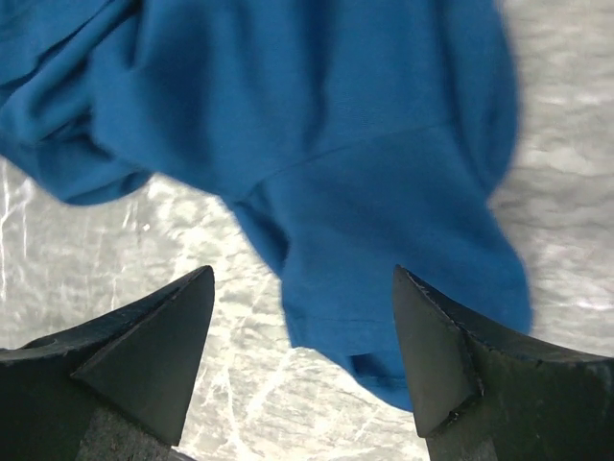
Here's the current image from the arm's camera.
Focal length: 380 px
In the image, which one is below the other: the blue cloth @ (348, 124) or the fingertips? the fingertips
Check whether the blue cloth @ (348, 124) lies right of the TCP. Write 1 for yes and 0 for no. 1
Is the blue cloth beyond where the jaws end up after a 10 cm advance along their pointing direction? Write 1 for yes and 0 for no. 0
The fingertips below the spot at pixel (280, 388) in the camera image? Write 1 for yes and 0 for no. 0
